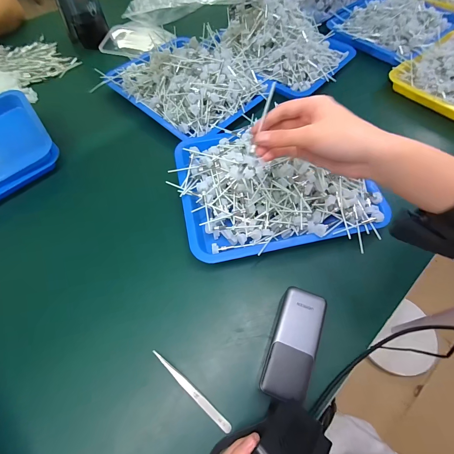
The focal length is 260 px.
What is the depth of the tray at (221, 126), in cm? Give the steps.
Edge pixels: (106, 74), (267, 94)
True size parallel to the image plane ≈ 35.5 cm
Apparent size = √((267 − 106)² + (94 − 74)²) = 162 px
Depth = focal length × true size / apparent size = 260 × 35.5 / 162 = 57.0 cm
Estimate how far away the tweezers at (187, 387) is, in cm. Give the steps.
Edge pixels: (153, 350), (230, 431)
True size parallel to the image plane ≈ 14.0 cm
Apparent size = √((230 − 153)² + (431 − 350)²) = 112 px
Depth = focal length × true size / apparent size = 260 × 14.0 / 112 = 32.5 cm
